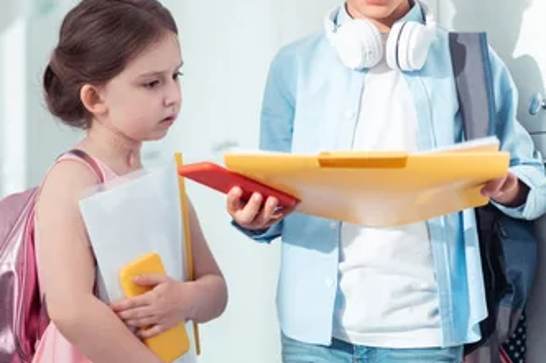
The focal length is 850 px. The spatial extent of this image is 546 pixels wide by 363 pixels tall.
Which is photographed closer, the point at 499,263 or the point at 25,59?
the point at 499,263

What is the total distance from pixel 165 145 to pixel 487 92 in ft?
6.28

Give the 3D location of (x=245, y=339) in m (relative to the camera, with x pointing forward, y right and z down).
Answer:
(2.63, -0.08, 0.48)

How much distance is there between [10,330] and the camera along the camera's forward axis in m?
1.31

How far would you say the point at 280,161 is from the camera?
1.16 m

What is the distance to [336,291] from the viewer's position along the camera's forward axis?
147 centimetres

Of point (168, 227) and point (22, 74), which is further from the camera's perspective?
point (22, 74)

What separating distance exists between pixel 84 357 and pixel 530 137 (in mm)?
904

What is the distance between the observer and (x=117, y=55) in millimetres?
1285

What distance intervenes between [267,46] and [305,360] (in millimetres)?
1152

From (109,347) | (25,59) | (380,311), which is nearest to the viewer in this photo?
(109,347)

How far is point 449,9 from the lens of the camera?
1.97m

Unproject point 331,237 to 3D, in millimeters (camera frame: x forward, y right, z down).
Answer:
(1493, 99, 96)

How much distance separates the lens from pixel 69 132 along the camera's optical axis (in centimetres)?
512

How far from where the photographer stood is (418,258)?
4.85 ft

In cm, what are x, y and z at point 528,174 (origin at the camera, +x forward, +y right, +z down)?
(147, 42, -1)

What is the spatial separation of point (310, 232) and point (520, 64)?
0.56 metres

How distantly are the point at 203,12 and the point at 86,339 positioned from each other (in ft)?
6.06

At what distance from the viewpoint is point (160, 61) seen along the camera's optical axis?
132 centimetres

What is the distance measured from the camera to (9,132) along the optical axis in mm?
5703

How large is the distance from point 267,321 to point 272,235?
3.05ft

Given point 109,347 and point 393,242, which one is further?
point 393,242

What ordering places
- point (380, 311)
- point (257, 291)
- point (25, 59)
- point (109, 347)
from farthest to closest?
1. point (25, 59)
2. point (257, 291)
3. point (380, 311)
4. point (109, 347)
